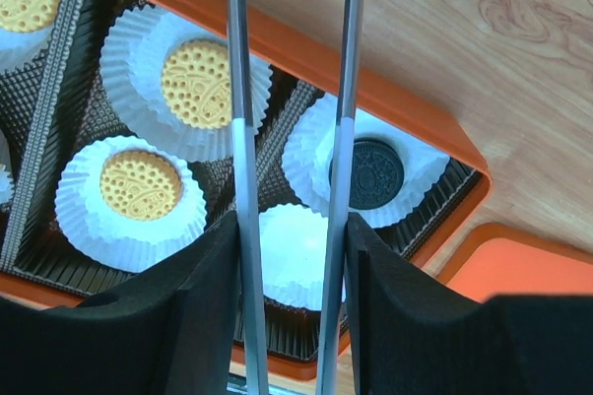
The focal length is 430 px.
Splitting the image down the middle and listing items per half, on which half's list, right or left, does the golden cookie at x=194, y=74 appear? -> Left
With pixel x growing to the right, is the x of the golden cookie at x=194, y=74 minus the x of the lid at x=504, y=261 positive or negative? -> Negative
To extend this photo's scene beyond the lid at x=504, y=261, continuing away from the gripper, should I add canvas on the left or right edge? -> Right
